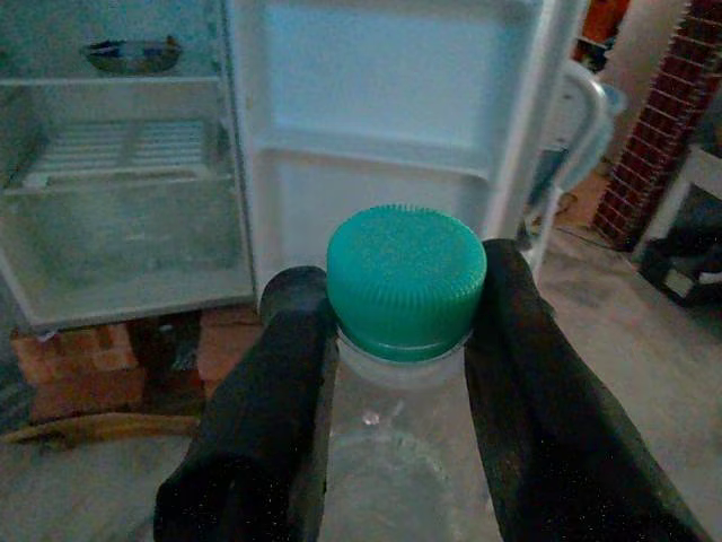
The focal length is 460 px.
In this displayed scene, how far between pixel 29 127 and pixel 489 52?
0.869 metres

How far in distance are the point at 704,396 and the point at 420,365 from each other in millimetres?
1325

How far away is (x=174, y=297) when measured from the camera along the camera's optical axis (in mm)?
912

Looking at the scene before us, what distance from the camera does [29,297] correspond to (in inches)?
32.04

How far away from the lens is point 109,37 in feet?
2.858

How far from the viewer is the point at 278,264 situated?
779 mm

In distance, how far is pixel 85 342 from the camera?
896 millimetres

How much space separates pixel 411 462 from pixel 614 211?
169.0 centimetres

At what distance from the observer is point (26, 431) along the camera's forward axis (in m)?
0.880

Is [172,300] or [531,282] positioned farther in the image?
[172,300]

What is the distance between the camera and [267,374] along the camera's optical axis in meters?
0.064

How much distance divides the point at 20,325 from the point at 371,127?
724mm

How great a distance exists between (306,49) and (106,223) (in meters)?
0.538

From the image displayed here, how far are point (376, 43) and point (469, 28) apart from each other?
0.111 meters

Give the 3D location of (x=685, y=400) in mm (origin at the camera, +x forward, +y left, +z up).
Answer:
(1074, -774, -315)

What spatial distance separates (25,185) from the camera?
2.579 feet

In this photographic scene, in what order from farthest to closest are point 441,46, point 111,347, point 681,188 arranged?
point 681,188 > point 111,347 > point 441,46

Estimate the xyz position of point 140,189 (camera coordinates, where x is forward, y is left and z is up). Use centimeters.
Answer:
(83.5, 40.1, 14.3)

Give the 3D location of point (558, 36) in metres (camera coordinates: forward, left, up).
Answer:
(0.470, -0.208, 0.239)

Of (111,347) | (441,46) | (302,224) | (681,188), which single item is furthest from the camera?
(681,188)

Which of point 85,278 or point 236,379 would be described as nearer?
point 236,379

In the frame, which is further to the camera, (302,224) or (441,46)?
(302,224)

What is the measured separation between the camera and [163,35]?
893 mm
